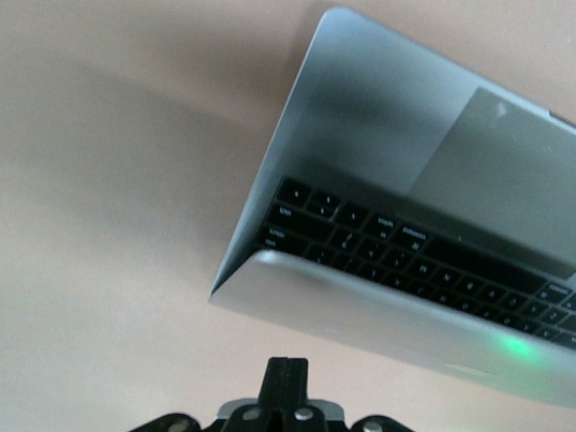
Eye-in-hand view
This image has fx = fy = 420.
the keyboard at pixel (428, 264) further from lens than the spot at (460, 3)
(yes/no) Yes
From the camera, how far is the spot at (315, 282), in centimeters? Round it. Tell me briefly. From where the picture was taken, the spot at (315, 282) is about 27 centimeters away.
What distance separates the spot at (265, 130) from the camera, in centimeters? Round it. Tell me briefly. The camera is separated from the spot at (265, 130) by 23 centimeters.
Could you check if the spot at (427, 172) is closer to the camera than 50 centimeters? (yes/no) Yes
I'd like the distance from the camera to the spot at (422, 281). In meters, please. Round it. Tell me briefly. The depth of the spot at (422, 281) is 0.28 meters.
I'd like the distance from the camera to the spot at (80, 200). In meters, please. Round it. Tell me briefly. Looking through the camera, the spot at (80, 200) is about 0.26 meters away.
